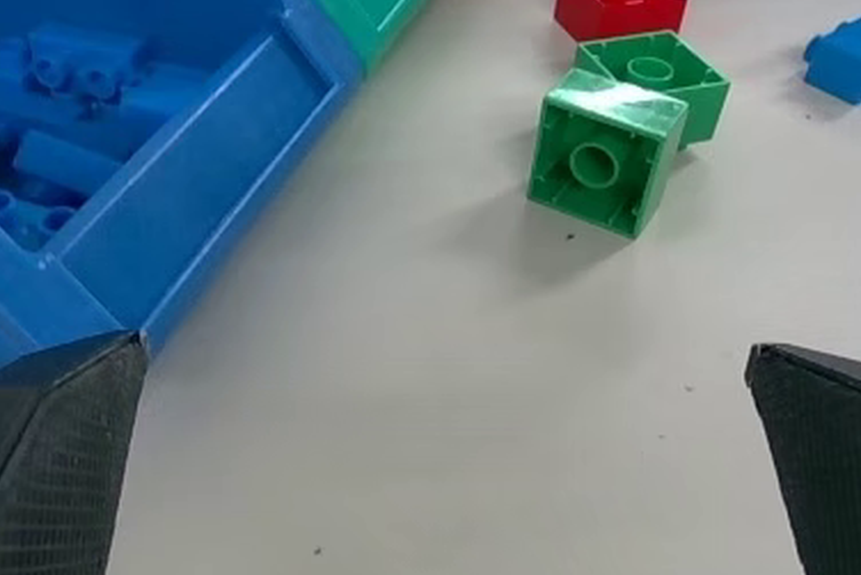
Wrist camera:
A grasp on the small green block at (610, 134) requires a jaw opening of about 0.033 meters.
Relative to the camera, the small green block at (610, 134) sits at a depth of 0.220 meters.
